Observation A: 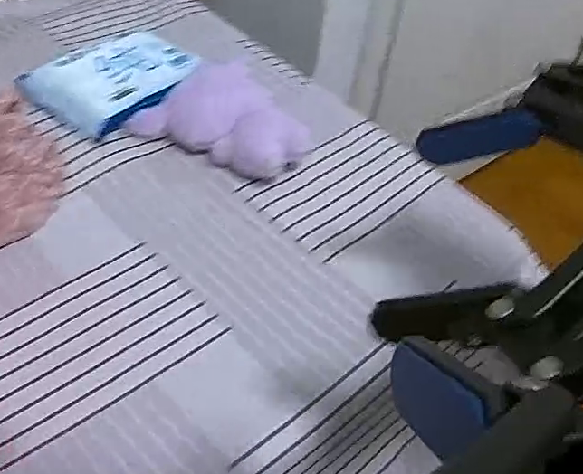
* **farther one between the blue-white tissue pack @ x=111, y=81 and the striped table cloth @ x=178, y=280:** the blue-white tissue pack
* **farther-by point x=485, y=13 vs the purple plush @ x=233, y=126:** 685 mm
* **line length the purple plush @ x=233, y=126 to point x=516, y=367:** 287 mm
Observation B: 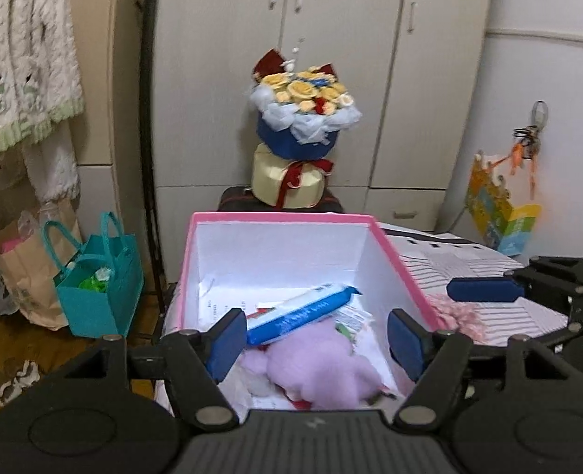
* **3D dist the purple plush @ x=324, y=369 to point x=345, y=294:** 83 mm
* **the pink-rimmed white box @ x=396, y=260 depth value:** 342 mm
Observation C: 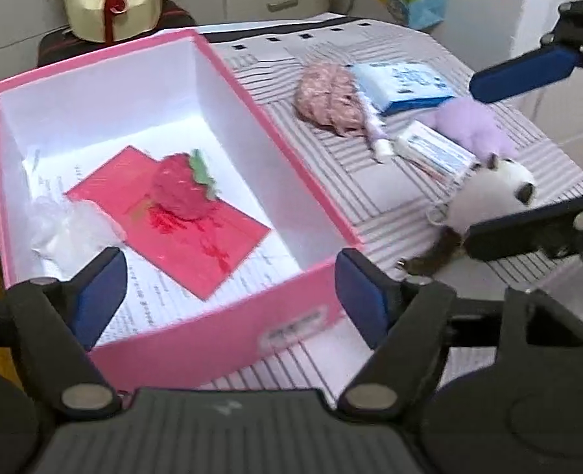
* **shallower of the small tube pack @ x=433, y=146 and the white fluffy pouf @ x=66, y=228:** the white fluffy pouf
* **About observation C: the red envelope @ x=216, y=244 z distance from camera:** 406 mm
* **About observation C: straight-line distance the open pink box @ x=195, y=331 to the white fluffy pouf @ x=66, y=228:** 171 mm
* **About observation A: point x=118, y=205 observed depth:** 403 mm
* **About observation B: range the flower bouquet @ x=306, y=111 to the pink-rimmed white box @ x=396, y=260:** 484 mm
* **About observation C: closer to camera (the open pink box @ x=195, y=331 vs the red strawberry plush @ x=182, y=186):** the open pink box
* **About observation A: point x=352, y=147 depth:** 482 mm
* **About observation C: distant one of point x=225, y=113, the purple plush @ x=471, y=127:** the purple plush @ x=471, y=127
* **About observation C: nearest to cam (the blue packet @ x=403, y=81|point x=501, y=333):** point x=501, y=333
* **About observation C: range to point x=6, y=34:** 882 mm
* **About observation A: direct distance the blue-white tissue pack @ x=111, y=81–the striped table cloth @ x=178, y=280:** 164 mm
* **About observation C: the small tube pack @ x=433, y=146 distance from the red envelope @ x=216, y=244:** 242 mm
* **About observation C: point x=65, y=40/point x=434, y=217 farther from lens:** point x=65, y=40
